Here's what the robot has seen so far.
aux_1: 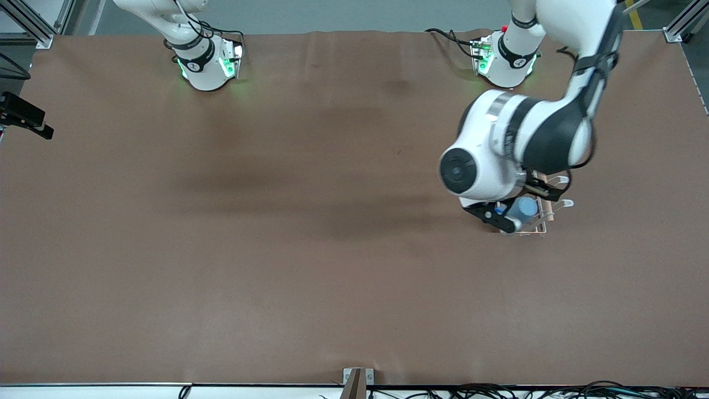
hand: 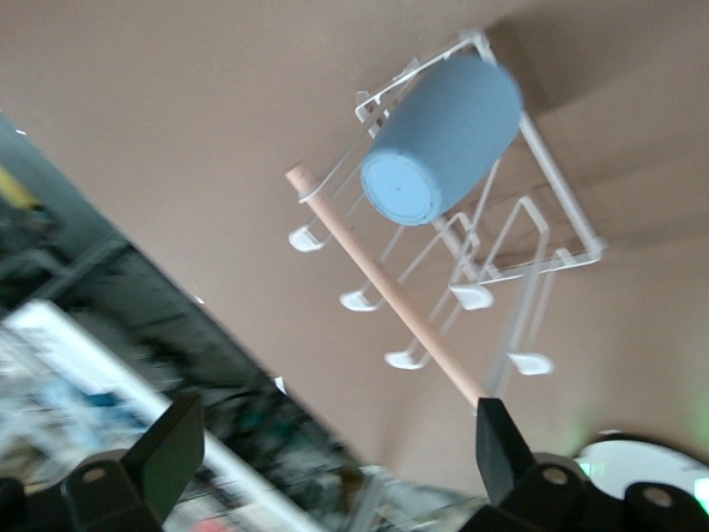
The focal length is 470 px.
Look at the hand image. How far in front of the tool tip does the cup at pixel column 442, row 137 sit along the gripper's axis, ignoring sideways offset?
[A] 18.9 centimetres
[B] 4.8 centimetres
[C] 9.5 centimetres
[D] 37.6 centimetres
C
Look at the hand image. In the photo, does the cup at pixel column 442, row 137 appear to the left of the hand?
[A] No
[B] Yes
A
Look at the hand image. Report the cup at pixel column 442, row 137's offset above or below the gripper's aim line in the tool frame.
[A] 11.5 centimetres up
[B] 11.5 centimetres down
A
